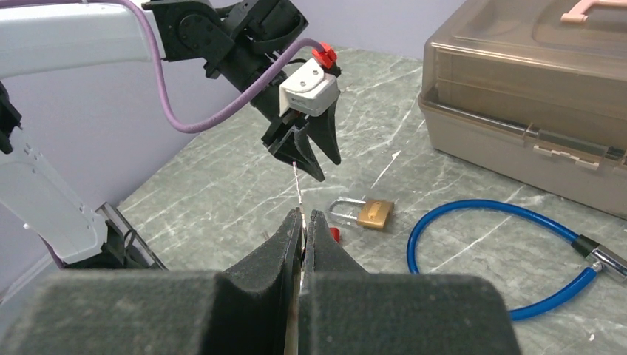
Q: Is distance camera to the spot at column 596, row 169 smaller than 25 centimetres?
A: No.
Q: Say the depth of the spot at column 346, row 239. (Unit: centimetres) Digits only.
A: 52.1
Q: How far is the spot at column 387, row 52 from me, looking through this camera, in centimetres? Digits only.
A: 82.0
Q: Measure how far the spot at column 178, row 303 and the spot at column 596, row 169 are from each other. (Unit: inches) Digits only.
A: 19.0
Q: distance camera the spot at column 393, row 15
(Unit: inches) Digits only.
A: 28.8
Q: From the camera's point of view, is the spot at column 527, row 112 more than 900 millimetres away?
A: No.
